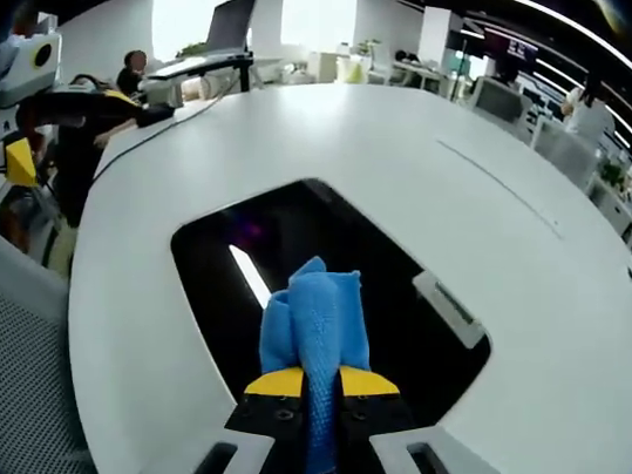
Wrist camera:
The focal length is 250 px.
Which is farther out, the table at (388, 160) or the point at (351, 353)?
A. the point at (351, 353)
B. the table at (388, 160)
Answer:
B
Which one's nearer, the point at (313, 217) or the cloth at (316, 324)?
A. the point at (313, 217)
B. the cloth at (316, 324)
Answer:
B
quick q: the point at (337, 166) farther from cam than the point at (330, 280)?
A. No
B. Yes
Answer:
B
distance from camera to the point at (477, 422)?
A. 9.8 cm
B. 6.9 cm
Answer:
A
